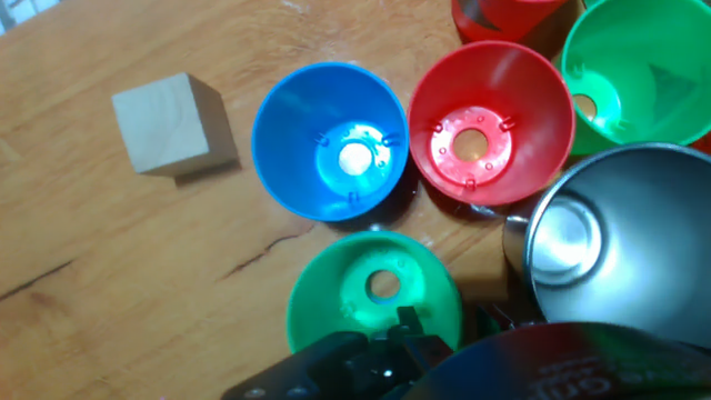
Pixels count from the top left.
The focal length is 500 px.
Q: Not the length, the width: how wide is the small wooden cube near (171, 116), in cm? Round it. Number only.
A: 7
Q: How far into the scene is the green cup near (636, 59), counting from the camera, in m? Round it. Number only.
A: 0.29
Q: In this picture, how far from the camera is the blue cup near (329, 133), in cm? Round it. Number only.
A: 33
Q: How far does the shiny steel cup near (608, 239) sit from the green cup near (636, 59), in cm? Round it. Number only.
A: 10
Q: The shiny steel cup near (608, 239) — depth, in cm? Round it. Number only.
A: 30
